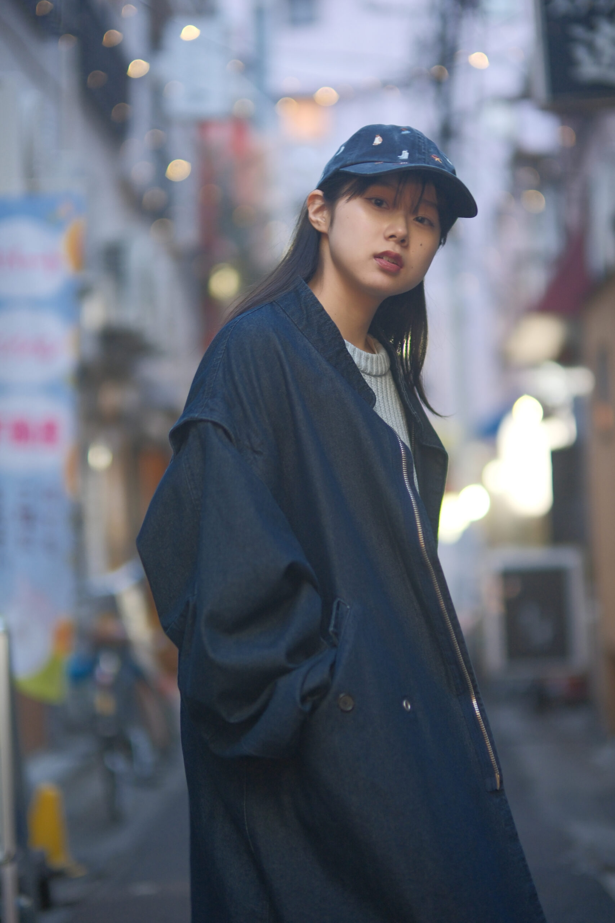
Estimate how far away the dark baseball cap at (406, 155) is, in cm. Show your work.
Edges: (319, 178), (477, 210)
Real size ~ 20.8 cm
Apparent size = sqrt((477 - 319)**2 + (210 - 178)**2) = 161 px
Focal length ~ 1920 px
Depth = focal length * real size / apparent size = 1920 * 20.8 / 161 = 248.0 cm
